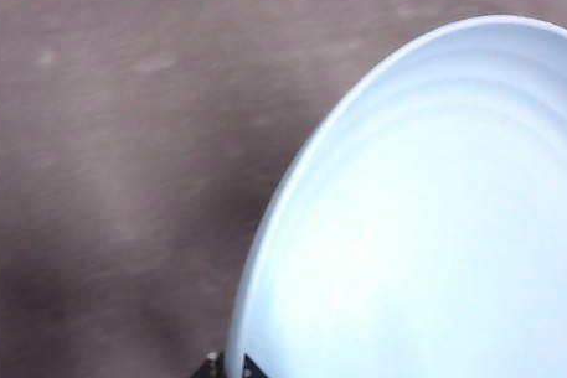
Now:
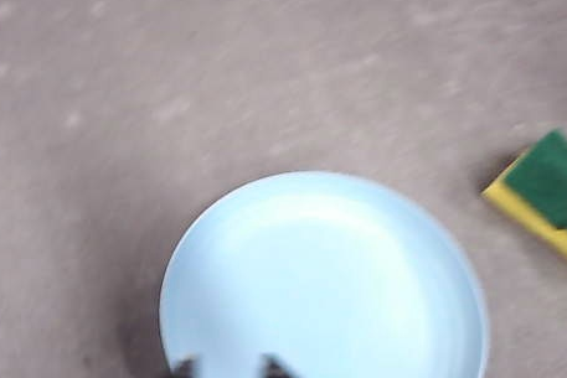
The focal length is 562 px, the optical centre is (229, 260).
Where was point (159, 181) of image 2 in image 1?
[138, 137]
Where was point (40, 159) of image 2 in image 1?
[9, 96]
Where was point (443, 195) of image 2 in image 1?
hidden
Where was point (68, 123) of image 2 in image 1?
[42, 62]
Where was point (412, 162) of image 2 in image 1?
hidden
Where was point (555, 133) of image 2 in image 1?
hidden
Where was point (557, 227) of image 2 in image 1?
hidden
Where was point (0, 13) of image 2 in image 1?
out of view
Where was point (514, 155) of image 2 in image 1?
hidden
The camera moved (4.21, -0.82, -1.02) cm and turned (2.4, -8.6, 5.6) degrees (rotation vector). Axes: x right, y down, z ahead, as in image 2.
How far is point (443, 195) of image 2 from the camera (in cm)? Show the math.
Match in image 1: hidden, so can't triangulate
Estimated depth: about 42.5 cm
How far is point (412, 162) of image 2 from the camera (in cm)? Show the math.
Match in image 1: hidden, so can't triangulate
Estimated depth: about 43.9 cm
